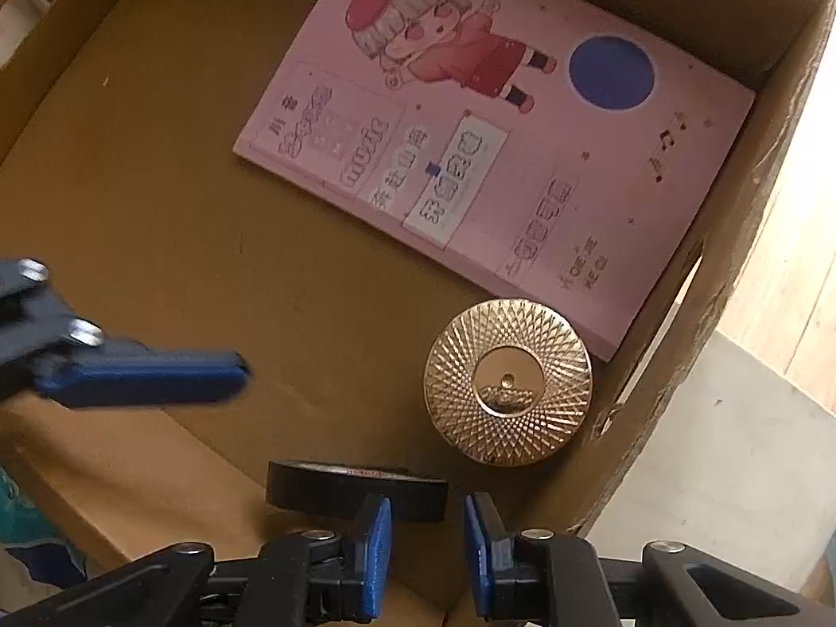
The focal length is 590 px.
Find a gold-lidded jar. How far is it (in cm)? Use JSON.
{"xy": [510, 370], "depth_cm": 20.6}
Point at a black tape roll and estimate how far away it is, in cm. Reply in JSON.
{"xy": [320, 488], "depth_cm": 18.8}
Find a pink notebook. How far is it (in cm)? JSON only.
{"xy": [483, 114], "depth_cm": 23.7}
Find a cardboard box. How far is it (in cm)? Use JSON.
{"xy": [90, 158], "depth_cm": 28.3}
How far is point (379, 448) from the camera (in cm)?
25.3
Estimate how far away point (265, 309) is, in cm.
26.3
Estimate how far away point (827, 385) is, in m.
0.717
